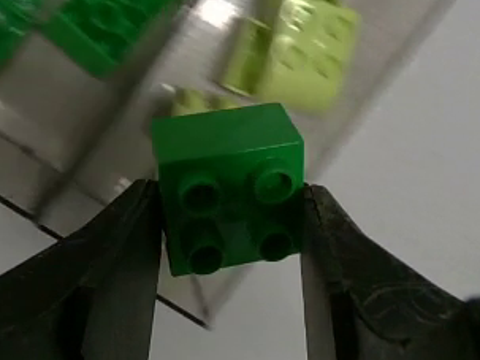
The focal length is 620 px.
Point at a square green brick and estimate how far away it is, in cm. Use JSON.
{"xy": [232, 162], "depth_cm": 13.1}
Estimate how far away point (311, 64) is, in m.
0.253
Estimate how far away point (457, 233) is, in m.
0.339
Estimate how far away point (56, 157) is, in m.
0.282
